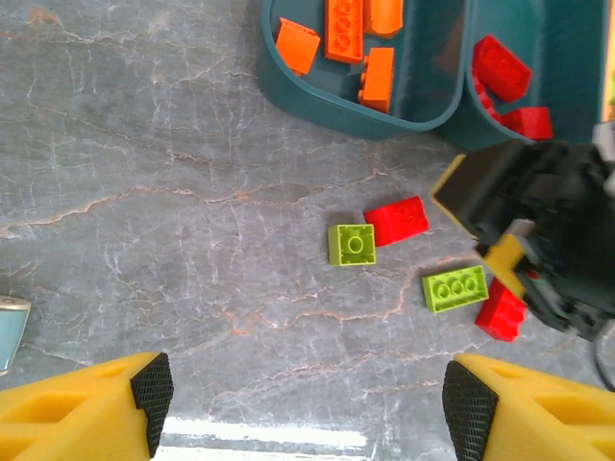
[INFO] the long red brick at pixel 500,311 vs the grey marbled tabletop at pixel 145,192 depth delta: 0.079 m
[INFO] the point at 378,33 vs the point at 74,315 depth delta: 0.096 m
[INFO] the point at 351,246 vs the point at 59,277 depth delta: 0.064 m
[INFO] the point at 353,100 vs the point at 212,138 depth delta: 0.044 m
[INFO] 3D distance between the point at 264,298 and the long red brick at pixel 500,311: 0.220 m
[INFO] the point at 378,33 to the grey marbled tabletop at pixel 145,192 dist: 0.247 m
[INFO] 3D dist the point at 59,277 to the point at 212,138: 0.142 m
